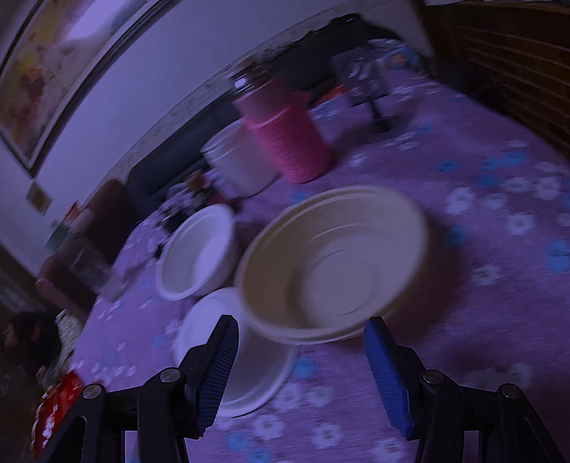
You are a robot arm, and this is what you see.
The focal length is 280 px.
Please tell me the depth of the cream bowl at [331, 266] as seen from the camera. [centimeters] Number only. 24.3
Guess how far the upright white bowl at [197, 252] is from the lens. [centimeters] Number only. 37.8
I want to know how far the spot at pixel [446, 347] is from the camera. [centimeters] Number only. 14.2
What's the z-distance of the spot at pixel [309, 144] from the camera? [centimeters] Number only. 34.7
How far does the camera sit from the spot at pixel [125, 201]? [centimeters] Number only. 176.7
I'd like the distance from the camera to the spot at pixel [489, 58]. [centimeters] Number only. 67.6
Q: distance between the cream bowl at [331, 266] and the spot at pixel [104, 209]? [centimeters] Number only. 181.7
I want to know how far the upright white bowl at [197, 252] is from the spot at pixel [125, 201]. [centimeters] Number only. 174.1
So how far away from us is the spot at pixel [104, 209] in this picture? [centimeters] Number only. 156.2
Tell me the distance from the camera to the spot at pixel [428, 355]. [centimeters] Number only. 14.6
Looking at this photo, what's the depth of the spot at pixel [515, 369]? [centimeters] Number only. 10.4
